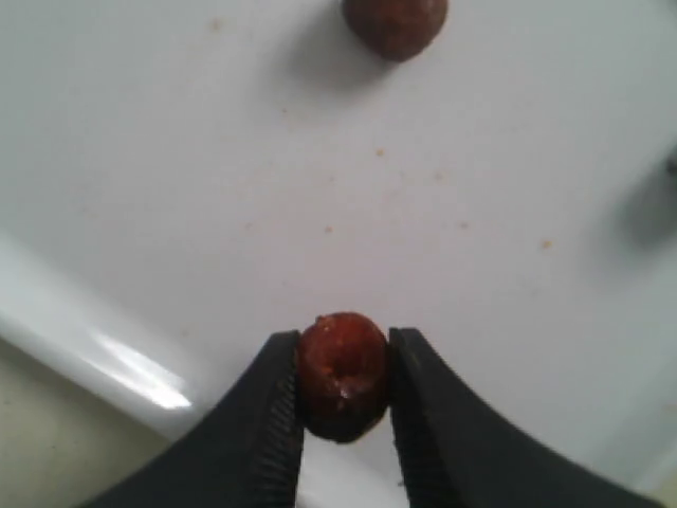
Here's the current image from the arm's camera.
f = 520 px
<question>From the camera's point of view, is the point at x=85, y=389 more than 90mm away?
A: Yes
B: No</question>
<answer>A</answer>
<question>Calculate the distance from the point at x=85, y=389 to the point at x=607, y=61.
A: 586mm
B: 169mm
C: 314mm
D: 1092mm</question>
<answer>B</answer>
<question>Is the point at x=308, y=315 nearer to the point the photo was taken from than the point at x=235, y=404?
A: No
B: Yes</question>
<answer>A</answer>
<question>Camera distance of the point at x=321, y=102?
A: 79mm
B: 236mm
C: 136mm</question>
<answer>C</answer>
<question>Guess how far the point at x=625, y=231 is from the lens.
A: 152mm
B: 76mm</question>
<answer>A</answer>
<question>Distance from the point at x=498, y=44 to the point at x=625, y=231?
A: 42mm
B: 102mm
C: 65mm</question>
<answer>C</answer>
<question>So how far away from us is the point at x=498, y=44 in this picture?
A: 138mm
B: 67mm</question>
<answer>A</answer>
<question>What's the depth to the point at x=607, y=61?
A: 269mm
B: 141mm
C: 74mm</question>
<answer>B</answer>
